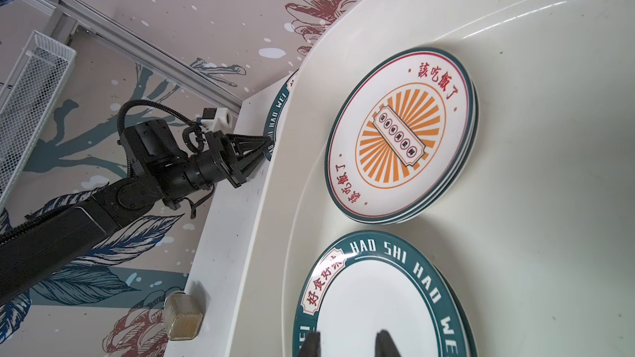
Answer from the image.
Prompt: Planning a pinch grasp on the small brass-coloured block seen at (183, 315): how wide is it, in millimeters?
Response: 79mm

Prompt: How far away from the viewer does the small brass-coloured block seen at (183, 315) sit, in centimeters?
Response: 48.6cm

